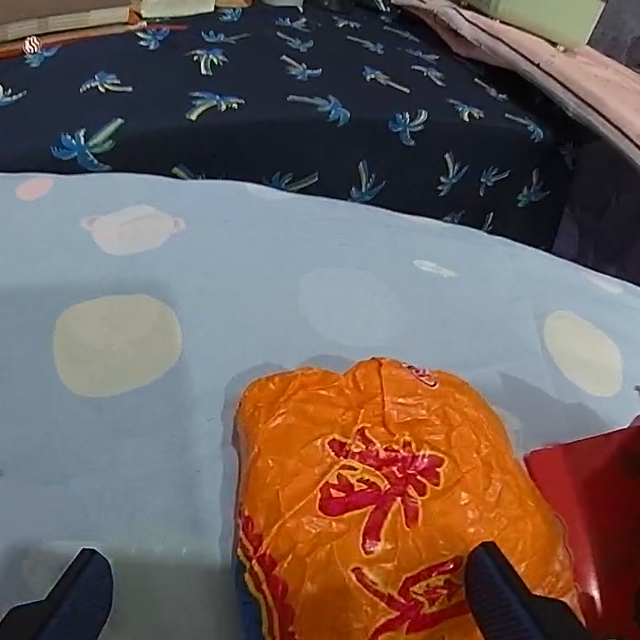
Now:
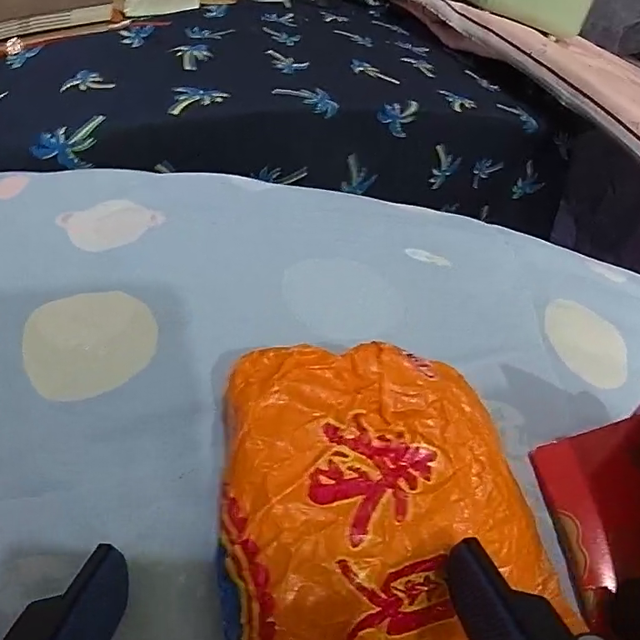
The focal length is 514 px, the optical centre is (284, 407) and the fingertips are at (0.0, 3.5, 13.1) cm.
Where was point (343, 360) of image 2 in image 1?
[345, 378]
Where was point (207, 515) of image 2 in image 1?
[227, 525]
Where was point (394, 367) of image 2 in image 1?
[394, 380]
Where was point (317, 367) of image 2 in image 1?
[320, 388]
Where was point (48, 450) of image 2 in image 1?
[79, 444]
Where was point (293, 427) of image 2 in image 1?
[301, 445]
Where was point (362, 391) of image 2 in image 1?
[364, 405]
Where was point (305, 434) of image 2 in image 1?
[313, 451]
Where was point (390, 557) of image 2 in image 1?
[404, 562]
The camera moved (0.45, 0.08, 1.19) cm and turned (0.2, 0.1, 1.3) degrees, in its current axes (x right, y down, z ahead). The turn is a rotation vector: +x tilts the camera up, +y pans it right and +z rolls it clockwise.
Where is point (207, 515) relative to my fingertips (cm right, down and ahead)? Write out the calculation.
Match in image 1: (227, 525)
Lens distortion: small
Corrected for the turn = (227, 525) rotated by (-0.2, -0.1, -1.3) degrees = (229, 528)
Parallax in x = 229 - 207 = 22 px
Pixels from centre = 229 - 284 = -55 px
Depth = (focal length · move right - pixels from centre · move ahead) / parallax = (514 · 0.45 - (-55) · 1.19) / 22 = (231.3 - (-65.45)) / 22 = 296.75 / 22 = 13.5 cm
Right of the camera = (x - centre x) · depth / focal length = (207 - 284) · 13.5 / 514 = -2.0 cm
Down from the camera = (y - centre y) · depth / focal length = (515 - 407) · 13.5 / 514 = 2.8 cm
Offset = (right, down, depth) - fingertips = (-2.0, 2.8, 13.5) - (0.0, 3.5, 13.1) = (-2.0, -0.7, 0.4) cm
Is that point where the fingertips would close? maybe
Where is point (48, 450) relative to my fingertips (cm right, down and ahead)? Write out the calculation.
Match in image 1: (79, 444)
Lens distortion: too large to triangulate
Depth ≈ 13.1 cm
Right of the camera ≈ -6.5 cm
Down from the camera ≈ 1.2 cm
Offset = (right, down, depth) - fingertips = (-6.5, 1.2, 13.1) - (0.0, 3.5, 13.1) = (-6.5, -2.3, 0.0) cm
Is that point where the fingertips would close? no
